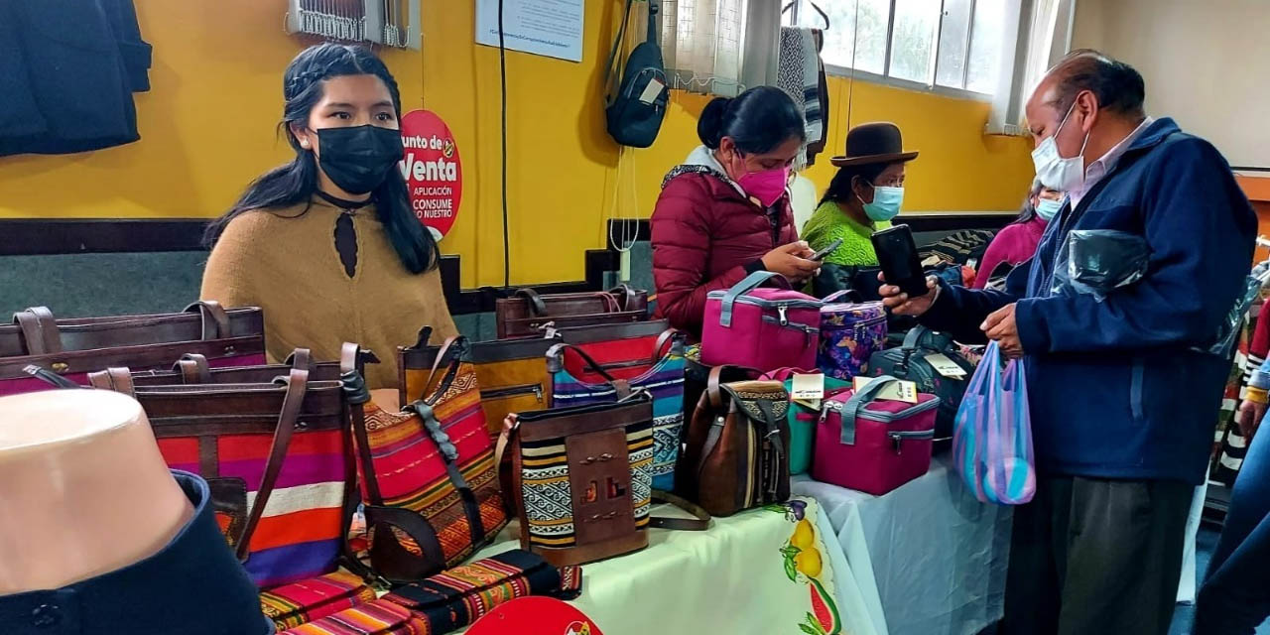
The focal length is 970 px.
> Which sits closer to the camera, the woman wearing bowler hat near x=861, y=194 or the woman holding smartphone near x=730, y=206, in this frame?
the woman holding smartphone
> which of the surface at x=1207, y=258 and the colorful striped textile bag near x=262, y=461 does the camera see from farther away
the surface at x=1207, y=258
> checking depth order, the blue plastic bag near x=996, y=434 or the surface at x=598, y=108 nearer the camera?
the blue plastic bag near x=996, y=434
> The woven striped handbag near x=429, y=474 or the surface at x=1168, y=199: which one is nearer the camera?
the woven striped handbag near x=429, y=474
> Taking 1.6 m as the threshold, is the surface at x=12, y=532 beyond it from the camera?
no
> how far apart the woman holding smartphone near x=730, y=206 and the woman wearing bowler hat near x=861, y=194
0.73 m
